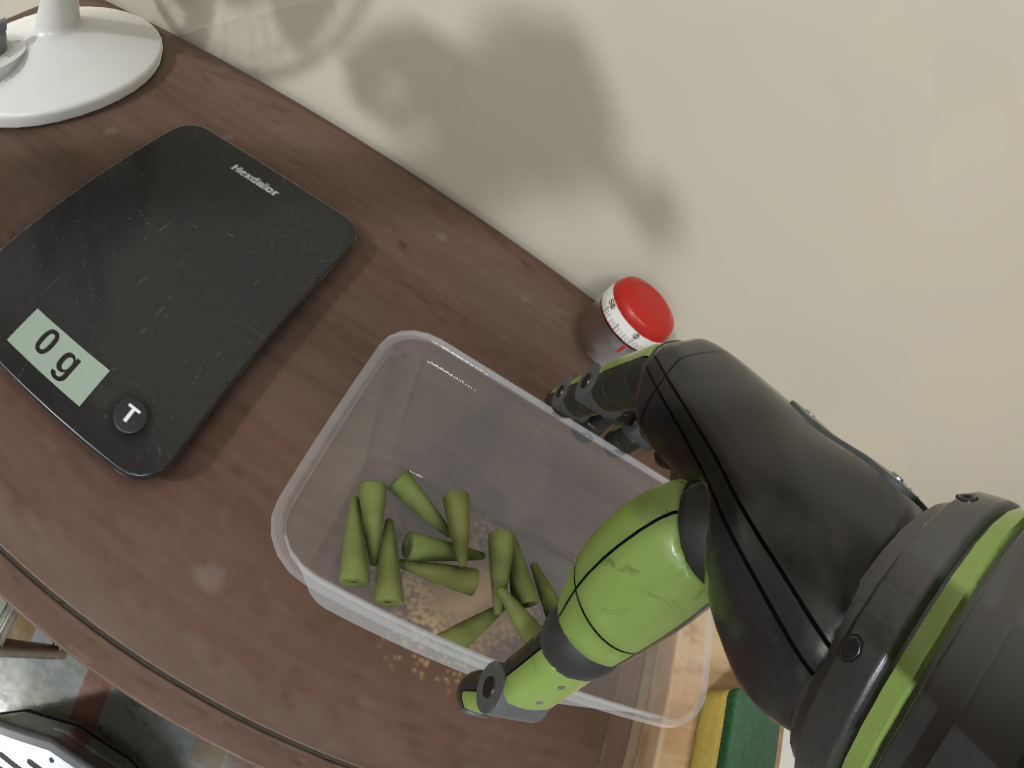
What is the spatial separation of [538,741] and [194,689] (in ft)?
0.58

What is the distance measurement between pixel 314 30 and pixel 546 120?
8.41 inches

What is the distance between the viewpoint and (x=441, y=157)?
1.301ft

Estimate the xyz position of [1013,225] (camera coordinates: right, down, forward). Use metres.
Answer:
(0.417, -0.132, 0.261)

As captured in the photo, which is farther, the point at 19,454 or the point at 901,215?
the point at 901,215

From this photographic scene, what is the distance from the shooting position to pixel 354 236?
0.32 meters

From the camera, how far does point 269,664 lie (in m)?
0.19

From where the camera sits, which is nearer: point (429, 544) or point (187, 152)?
point (429, 544)

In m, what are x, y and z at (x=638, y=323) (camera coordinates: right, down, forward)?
(0.095, -0.045, 0.372)

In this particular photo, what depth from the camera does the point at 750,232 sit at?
0.37 m

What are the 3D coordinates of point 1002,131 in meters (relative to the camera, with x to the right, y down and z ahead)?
(0.369, -0.190, 0.220)

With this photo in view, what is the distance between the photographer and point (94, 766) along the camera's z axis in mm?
381

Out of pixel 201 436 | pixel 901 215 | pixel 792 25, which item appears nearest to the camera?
pixel 201 436

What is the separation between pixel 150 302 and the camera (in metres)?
0.22

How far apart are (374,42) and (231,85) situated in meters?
0.14

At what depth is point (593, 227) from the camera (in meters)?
0.41

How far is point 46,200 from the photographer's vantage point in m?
0.21

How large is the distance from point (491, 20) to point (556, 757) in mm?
477

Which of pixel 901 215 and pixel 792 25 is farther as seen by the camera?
pixel 901 215

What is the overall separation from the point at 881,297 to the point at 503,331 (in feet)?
1.09

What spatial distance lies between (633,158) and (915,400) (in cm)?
38.5

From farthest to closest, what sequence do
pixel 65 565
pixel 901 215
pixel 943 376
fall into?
1. pixel 943 376
2. pixel 901 215
3. pixel 65 565

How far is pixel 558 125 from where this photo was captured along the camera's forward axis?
0.35 metres
